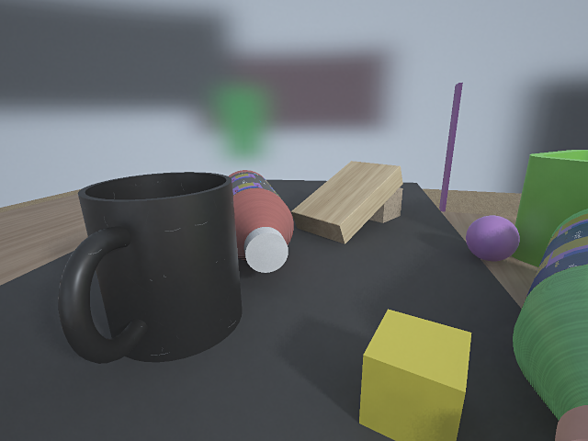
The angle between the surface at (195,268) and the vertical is 0°.
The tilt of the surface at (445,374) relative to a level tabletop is 0°.
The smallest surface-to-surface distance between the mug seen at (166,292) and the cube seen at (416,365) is 3.3 inches.
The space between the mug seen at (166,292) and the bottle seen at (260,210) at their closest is 0.3 inches.
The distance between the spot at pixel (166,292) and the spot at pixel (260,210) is 4.2 inches.
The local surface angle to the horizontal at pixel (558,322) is 58°.
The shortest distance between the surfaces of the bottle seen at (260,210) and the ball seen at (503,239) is 5.9 inches.
